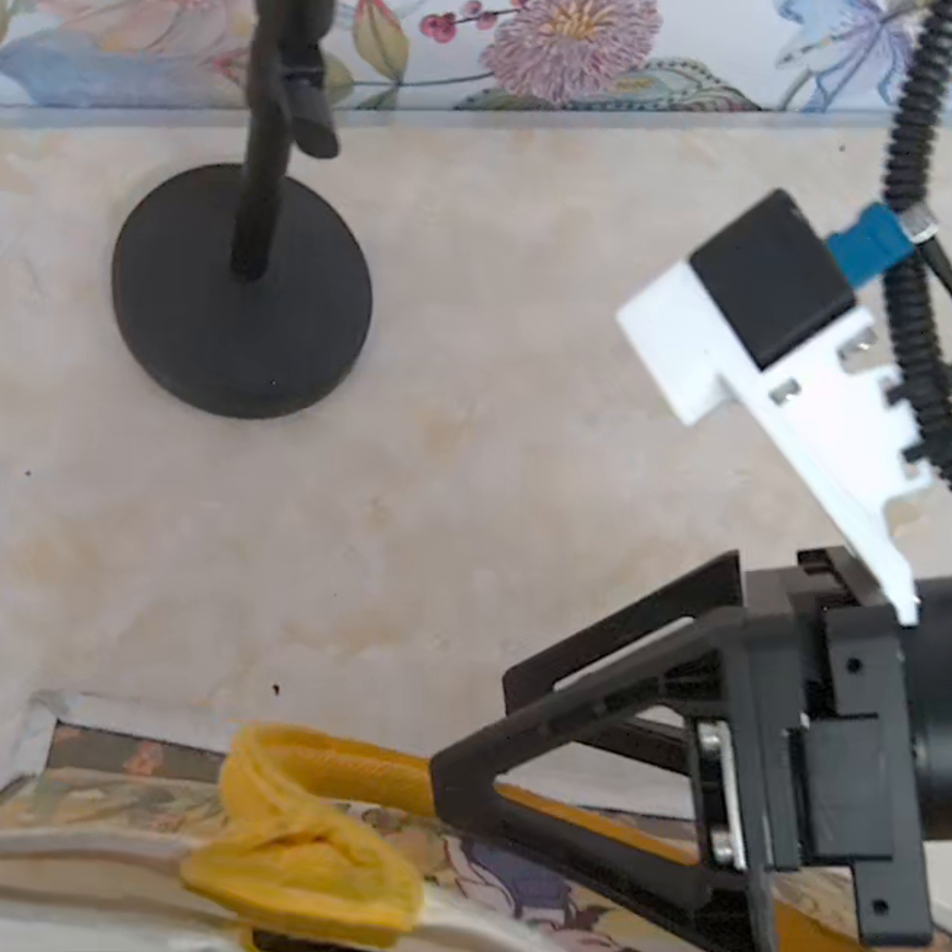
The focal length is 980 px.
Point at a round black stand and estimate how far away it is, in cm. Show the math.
Location: (235, 343)
Edges: (114, 290), (371, 290)
Size in the image = 371 − 114 = 257 px
Physical size ≈ 10.8 cm
Distance from the camera = focal length × physical size ÷ size in the image = 980 × 10.8 ÷ 257 = 41.2 cm
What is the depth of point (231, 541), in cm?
39.8
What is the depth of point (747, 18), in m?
0.49
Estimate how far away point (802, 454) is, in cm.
21.6
